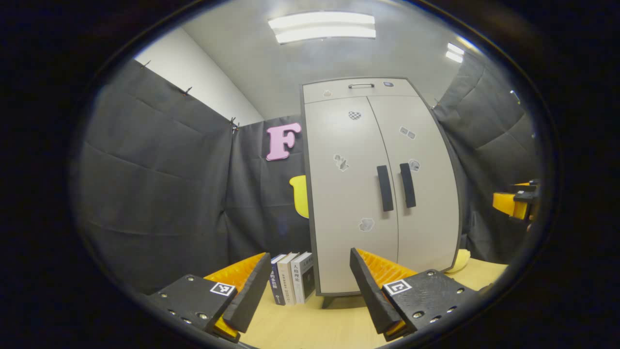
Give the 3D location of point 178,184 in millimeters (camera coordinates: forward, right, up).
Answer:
(665, -754, -50)

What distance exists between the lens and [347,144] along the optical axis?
19.33 inches

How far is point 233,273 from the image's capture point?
8.8 cm

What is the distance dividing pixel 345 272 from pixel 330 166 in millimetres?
395

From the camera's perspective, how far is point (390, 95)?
0.48m

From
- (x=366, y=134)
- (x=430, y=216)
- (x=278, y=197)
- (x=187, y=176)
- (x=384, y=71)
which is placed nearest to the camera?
(x=430, y=216)

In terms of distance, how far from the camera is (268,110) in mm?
2592

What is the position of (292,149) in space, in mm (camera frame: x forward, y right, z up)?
(1134, -121, 235)

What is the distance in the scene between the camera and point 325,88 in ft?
1.89

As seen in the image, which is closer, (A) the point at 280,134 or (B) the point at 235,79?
(A) the point at 280,134

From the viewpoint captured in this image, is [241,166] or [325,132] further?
[241,166]

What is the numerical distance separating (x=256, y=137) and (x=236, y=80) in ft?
4.96

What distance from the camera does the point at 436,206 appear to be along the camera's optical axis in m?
0.36

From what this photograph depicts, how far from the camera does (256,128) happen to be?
1.25m

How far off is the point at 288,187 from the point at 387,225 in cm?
75.0

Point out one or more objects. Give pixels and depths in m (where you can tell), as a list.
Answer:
- wooden table (315, 326)
- shoe cabinet (380, 186): 0.404 m

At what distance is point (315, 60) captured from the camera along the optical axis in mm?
1532

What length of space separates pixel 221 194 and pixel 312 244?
0.86 metres
